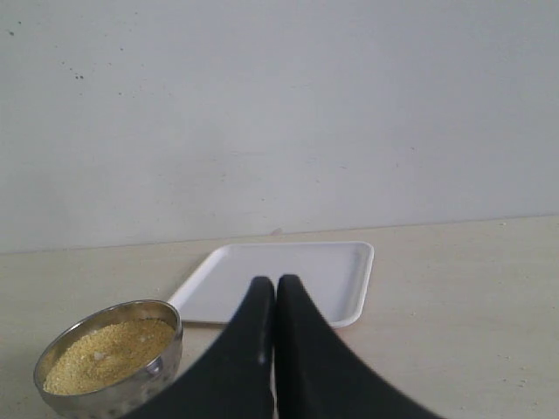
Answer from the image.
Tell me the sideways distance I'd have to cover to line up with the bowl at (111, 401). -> left 0.140 metres
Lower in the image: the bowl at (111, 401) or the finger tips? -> the bowl at (111, 401)
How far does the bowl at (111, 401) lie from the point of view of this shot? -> 0.373 metres
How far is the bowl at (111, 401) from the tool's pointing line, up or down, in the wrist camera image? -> down 0.228 metres
